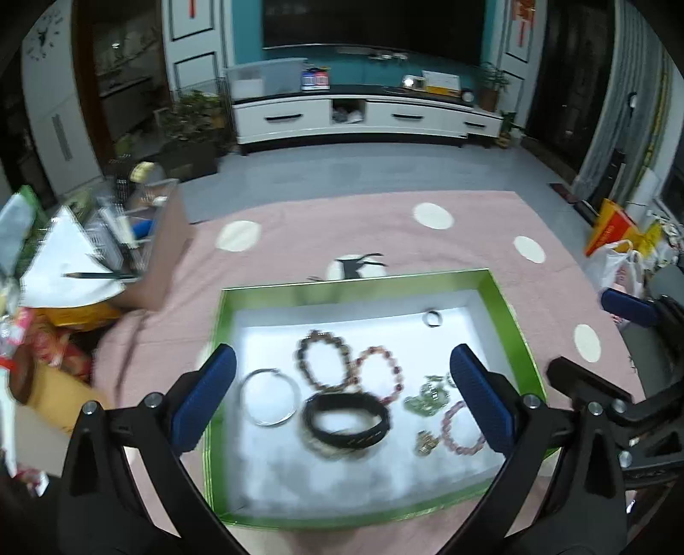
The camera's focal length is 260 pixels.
For the spot at (468,398) versus the spot at (535,219), closer to the camera is the spot at (468,398).
The picture puts the spot at (502,393) at a depth of 7.0 cm.
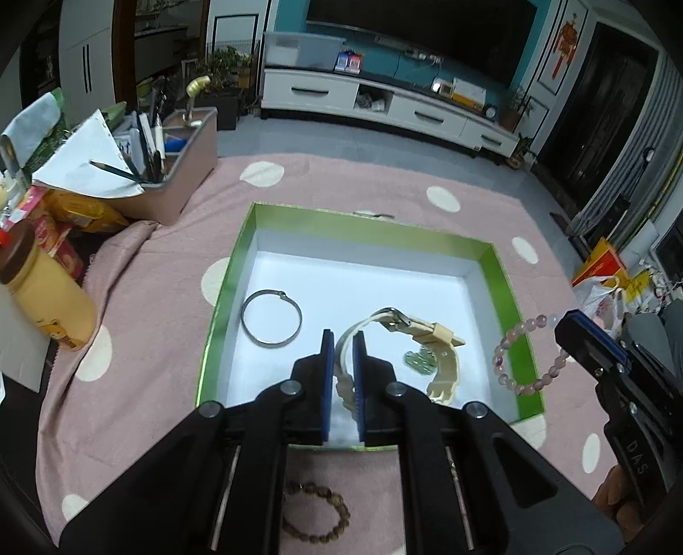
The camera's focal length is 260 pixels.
For the spot at (532,431) versus the spot at (180,186), closer to the camera is the spot at (532,431).
The picture puts the spot at (491,255) at a depth of 27.7 cm.
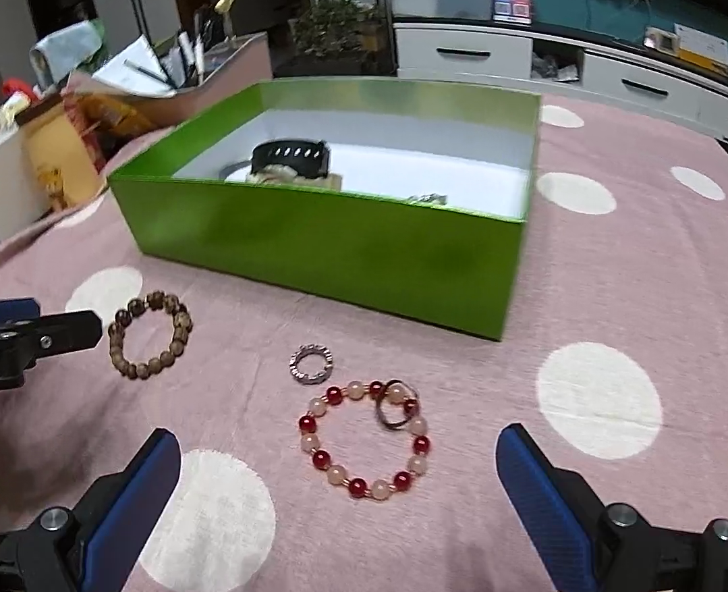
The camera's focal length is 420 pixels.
For the spot at (517,523) versus the spot at (116,50), closer to the camera is the spot at (517,523).
The picture puts the spot at (557,1) at a depth of 146.8 cm.
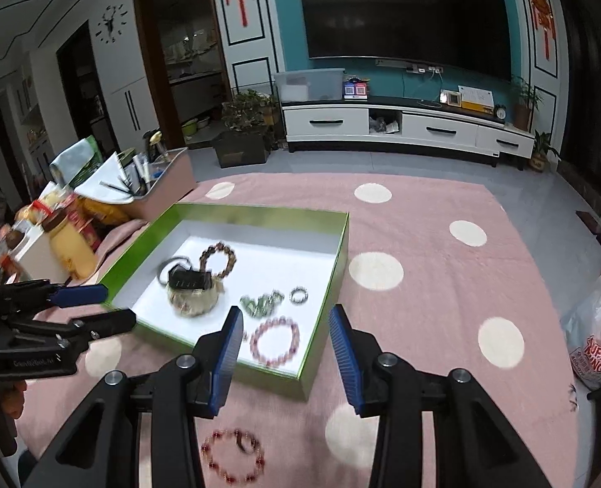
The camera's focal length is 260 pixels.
For the spot at (239,408) versus the spot at (495,203), closer to the camera is the spot at (239,408).
The picture puts the spot at (247,346) at a depth of 25.5 cm.
